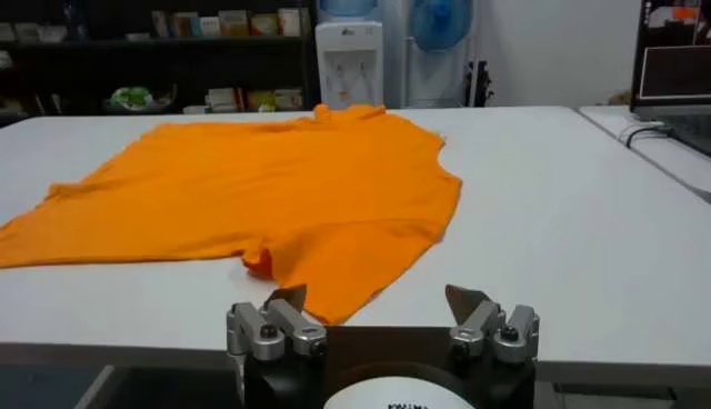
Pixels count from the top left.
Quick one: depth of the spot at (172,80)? Roughly 2106 millimetres
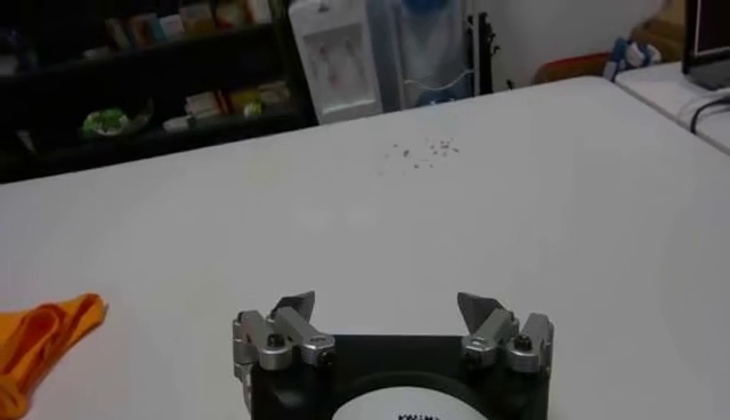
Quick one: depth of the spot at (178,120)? Roughly 1875 millimetres
